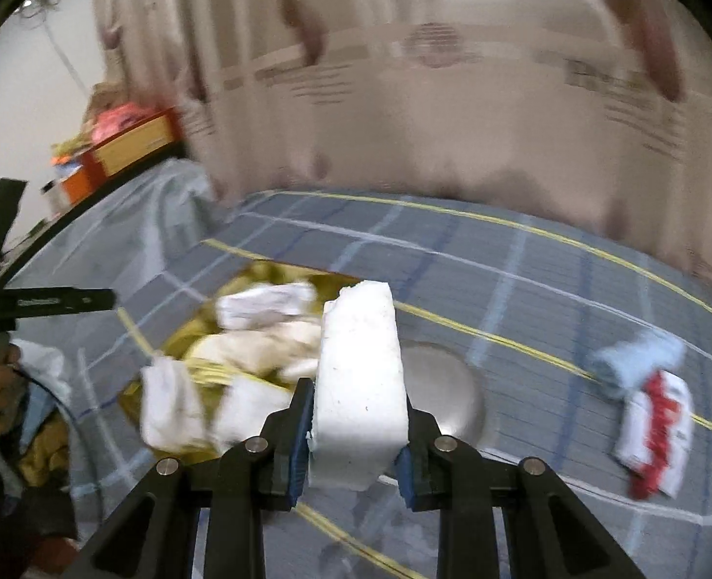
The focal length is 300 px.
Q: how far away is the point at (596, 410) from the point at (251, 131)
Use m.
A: 0.755
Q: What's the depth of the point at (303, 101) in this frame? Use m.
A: 0.501
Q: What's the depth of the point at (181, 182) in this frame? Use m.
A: 0.797
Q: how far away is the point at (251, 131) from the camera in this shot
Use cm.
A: 58.4
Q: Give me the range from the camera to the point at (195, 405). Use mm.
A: 218
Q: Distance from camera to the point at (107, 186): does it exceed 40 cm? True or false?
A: true
